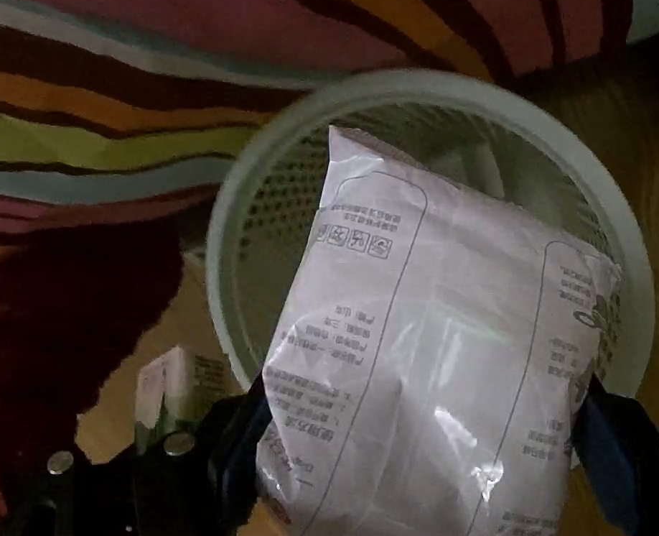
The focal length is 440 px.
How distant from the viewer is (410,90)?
18.6cm

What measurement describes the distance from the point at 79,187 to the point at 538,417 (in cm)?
22.1

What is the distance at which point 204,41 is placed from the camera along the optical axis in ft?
0.387

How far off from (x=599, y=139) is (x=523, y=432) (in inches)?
14.63

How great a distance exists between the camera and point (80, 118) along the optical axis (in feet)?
0.459

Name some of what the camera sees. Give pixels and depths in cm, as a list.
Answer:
- basket (248, 218): 26.7 cm
- green packet (176, 389): 14.7 cm

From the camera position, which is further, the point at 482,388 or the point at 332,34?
the point at 332,34

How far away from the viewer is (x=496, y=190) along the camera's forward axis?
0.345 m

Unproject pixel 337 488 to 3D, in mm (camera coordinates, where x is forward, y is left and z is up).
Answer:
(85, 0, -47)

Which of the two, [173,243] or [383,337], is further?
[173,243]

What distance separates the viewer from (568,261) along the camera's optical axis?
95 millimetres

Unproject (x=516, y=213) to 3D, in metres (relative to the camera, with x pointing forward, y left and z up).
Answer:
(0.101, -0.046, 0.013)

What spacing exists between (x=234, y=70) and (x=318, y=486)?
0.132 metres

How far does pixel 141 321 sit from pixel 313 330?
0.342m

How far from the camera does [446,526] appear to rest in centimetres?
8.1

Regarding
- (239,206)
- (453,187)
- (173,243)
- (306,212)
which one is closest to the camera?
(453,187)

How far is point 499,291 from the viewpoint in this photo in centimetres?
9.2

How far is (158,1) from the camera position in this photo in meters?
0.092
